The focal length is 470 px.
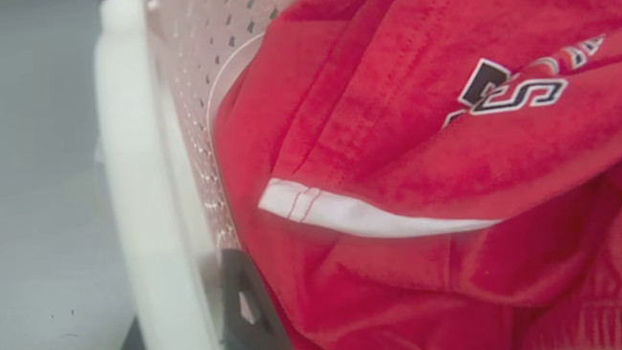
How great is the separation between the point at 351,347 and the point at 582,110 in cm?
11.1

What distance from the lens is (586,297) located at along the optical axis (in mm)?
158

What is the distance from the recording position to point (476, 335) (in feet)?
0.596

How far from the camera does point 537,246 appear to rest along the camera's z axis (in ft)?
0.568

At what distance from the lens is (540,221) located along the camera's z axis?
17.3 cm

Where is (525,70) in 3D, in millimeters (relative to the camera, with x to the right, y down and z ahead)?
(70, -34, 177)

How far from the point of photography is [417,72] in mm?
179

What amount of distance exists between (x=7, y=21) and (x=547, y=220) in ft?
0.805

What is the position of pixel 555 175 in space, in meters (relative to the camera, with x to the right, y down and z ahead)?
(0.076, 0.001, 0.166)

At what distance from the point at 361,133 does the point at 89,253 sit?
0.452 ft

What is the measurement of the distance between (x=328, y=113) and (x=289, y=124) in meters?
0.016

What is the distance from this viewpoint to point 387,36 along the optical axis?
0.582 ft

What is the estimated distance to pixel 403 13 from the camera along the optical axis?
176mm

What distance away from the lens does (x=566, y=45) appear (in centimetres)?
18.5

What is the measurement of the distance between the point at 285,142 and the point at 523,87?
0.080 metres

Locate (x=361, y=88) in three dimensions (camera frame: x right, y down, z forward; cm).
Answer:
(1.7, -3.1, 17.9)

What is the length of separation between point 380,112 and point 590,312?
0.300 feet

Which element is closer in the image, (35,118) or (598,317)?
(598,317)

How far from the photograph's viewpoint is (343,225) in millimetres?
169
